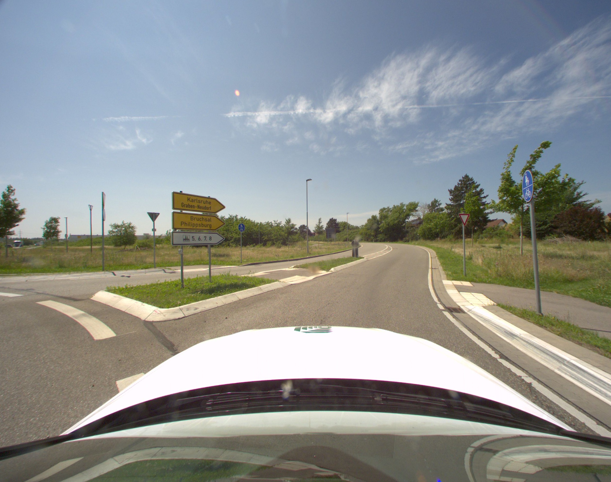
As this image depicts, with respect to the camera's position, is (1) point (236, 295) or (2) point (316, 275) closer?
(1) point (236, 295)

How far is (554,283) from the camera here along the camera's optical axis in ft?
26.1

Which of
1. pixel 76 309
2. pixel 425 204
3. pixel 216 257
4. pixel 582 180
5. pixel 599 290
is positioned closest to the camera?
pixel 76 309

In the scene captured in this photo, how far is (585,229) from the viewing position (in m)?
28.5

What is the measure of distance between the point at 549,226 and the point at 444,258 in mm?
29849

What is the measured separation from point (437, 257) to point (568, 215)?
1034 inches

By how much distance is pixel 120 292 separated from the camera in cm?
615

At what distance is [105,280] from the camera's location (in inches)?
371

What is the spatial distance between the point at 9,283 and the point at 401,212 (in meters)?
72.8

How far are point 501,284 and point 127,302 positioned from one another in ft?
37.5

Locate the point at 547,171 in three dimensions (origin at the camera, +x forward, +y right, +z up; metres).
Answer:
(12.64, 13.16, 3.74)

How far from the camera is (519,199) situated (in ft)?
45.1

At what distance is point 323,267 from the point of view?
1229 cm

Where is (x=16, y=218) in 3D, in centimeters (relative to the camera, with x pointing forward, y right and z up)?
(1575, -2023, 144)

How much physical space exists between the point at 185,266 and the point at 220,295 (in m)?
12.3

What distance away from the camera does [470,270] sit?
10793mm

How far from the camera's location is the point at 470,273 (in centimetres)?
1002

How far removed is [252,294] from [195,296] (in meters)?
1.48

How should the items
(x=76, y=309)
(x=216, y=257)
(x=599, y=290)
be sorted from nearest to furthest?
(x=76, y=309), (x=599, y=290), (x=216, y=257)

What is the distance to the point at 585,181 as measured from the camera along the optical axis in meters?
33.5

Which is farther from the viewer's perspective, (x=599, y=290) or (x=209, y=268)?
(x=209, y=268)

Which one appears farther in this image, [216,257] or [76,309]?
[216,257]

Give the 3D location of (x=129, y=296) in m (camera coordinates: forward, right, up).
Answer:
(5.75, -4.53, -1.41)
